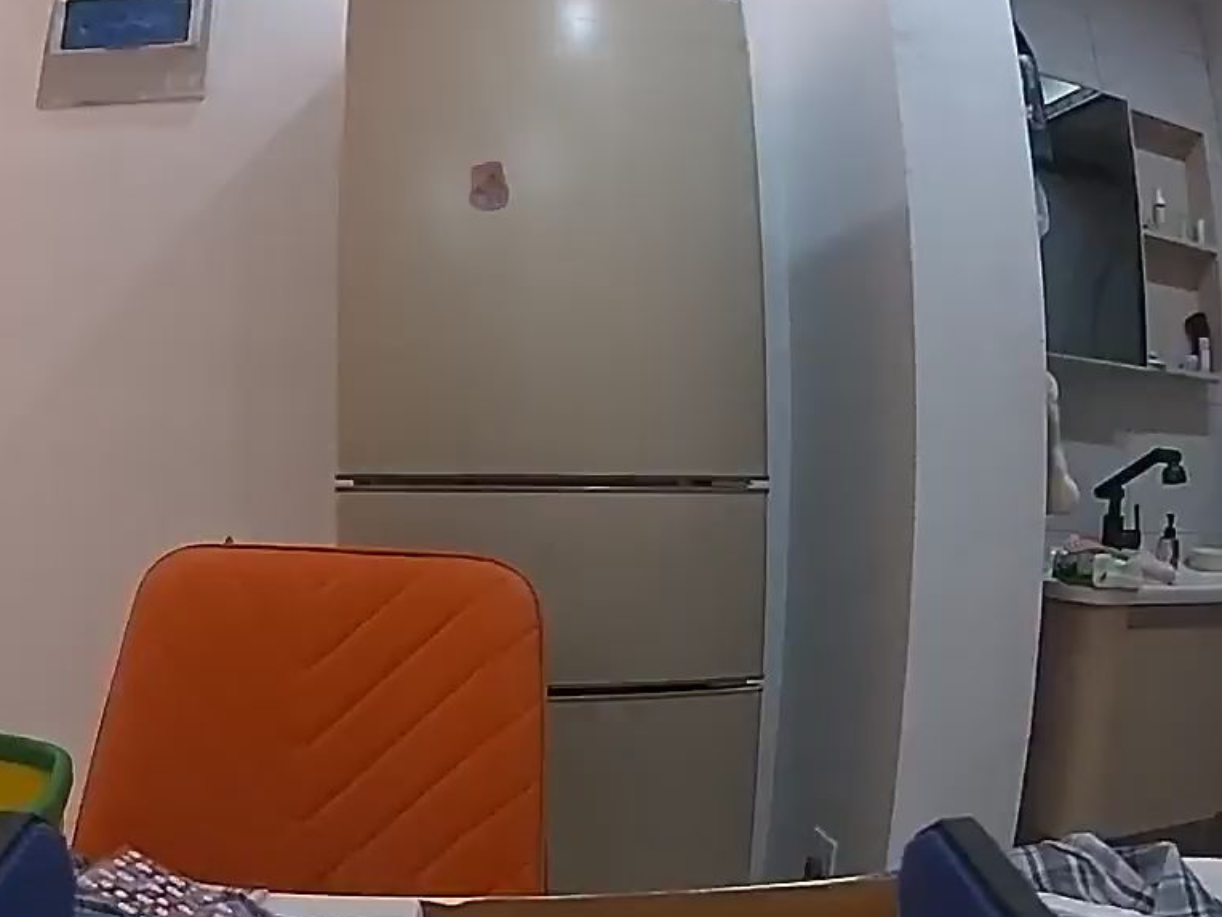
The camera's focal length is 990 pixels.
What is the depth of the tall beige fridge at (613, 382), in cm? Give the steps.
Real span ≈ 51.4 cm
Edge pixels: (339, 382), (763, 382)
Apparent span = 763 - 339 = 424 px
Depth = focal length * real span / apparent span = 990 * 51.4 / 424 = 120.0 cm
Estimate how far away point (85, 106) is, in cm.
156.8
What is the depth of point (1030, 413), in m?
1.28
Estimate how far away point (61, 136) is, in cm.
156.8
